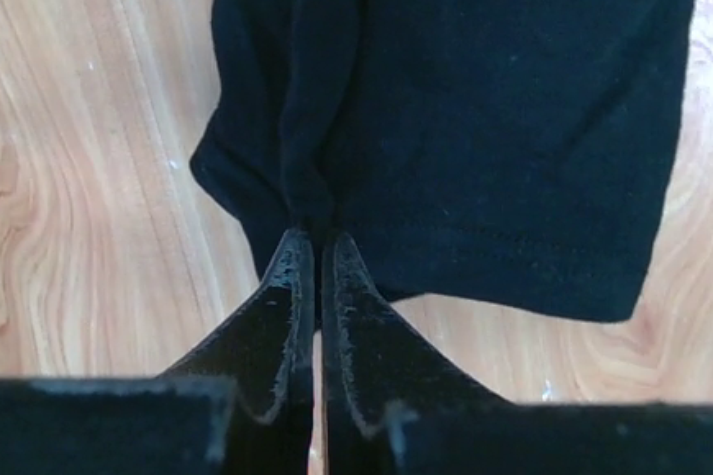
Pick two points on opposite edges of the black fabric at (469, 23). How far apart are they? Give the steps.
Real size ~ 11.1 cm
Edge pixels: (216, 1), (688, 42)
Size in the image = sqrt((688 - 216)**2 + (42 - 1)**2) = 474 px
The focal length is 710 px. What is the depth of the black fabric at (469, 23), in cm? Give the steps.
Distance = focal length * real size / size in the image = 710 * 11.1 / 474 = 16.6 cm
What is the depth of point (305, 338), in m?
0.089
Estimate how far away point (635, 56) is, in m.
0.161
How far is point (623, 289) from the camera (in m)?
0.180
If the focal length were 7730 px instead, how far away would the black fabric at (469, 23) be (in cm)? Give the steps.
Distance = focal length * real size / size in the image = 7730 * 11.1 / 474 = 181.0 cm
